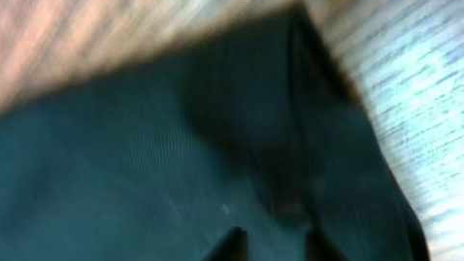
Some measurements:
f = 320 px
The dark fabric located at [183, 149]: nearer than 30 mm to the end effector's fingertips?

No

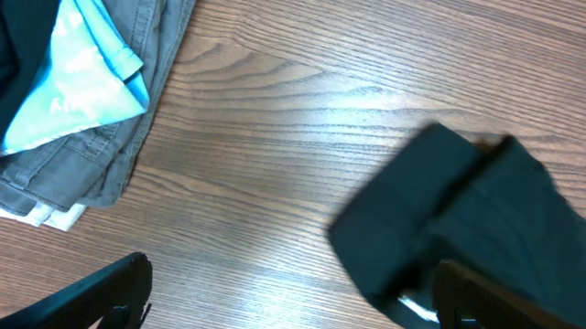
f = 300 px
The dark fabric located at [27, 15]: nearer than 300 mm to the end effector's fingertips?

Yes

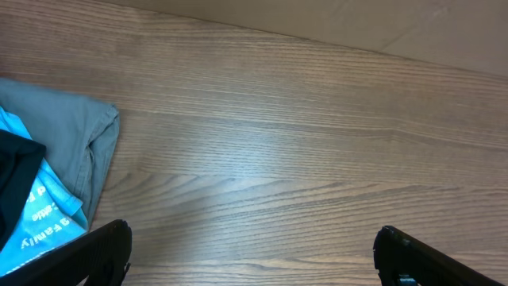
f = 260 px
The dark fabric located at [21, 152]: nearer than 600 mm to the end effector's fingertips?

Yes

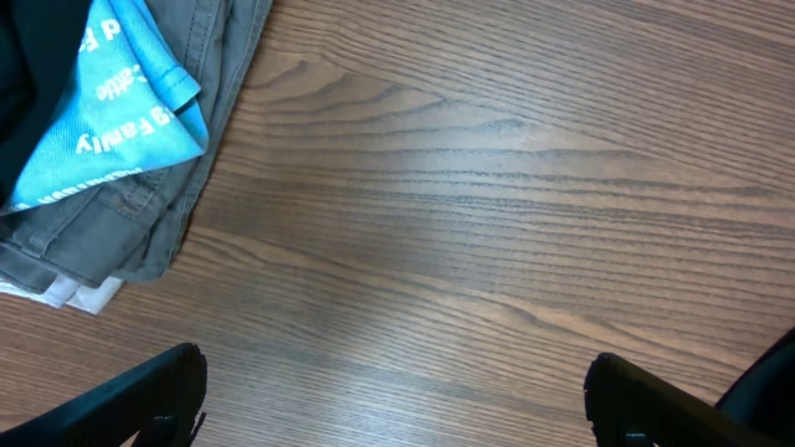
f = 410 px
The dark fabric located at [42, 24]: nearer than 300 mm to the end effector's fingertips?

Yes

